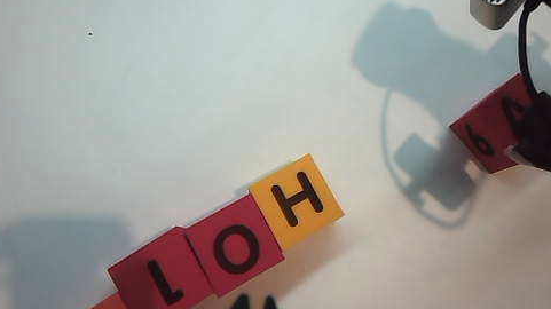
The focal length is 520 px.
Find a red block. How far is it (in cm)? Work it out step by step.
Position in the image: (233, 242)
Opposite edges: (200, 263), (268, 226)
Apparent size = √((268 - 200)² + (263 - 226)²) = 77 px
Real size ≈ 5.0 cm
Depth = focal length · real size / apparent size = 520 · 5.0 / 77 = 33.8 cm
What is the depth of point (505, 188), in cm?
42.4
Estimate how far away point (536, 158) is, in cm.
32.2
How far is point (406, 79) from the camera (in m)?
0.444
